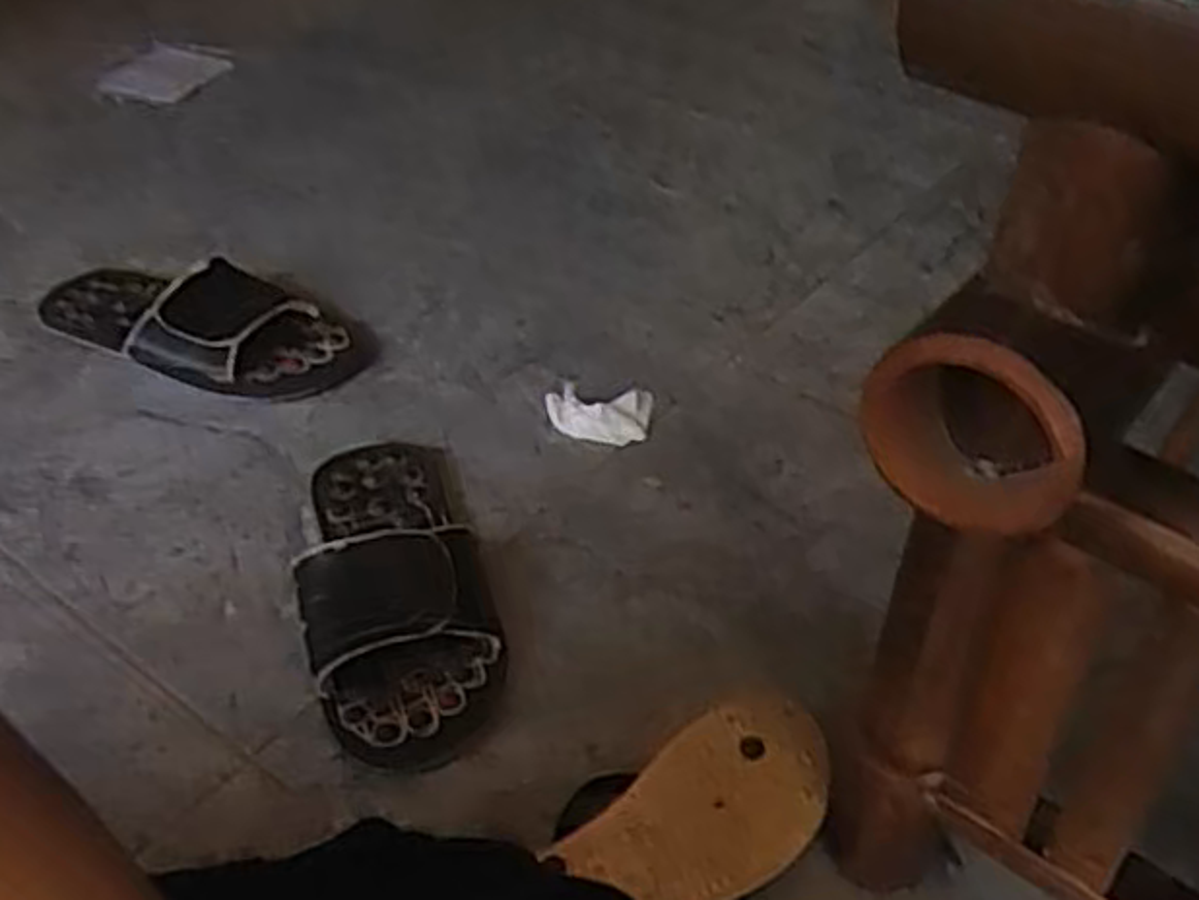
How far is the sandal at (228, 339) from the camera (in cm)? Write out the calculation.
Edges: (82, 272), (352, 379)
Physical size ≈ 23.4 cm
Size in the image = √((352 − 82)² + (379 − 272)²) = 290 px
Focal length ≈ 1240 px
Distance = focal length × physical size ÷ size in the image = 1240 × 23.4 ÷ 290 = 100.1 cm
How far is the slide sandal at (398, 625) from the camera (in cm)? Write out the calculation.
Edges: (351, 447), (437, 765)
Physical size ≈ 21.4 cm
Size in the image = √((437 − 351)² + (765 − 447)²) = 329 px
Distance = focal length × physical size ÷ size in the image = 1240 × 21.4 ÷ 329 = 80.7 cm
